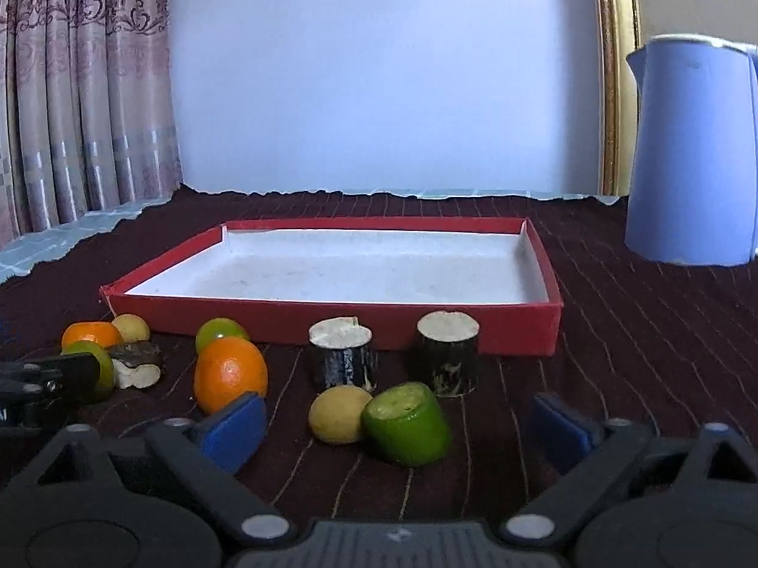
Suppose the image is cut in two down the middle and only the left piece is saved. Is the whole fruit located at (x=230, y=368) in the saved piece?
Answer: Yes
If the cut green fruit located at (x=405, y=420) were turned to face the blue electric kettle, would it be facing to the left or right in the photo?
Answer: Right
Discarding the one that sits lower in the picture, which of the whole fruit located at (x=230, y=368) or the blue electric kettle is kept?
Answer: The blue electric kettle
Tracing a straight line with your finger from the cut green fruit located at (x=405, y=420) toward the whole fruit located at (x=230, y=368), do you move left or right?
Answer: Left
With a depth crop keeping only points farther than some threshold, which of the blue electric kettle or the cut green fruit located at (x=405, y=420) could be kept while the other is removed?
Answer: The blue electric kettle
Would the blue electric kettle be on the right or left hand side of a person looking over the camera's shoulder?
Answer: Right
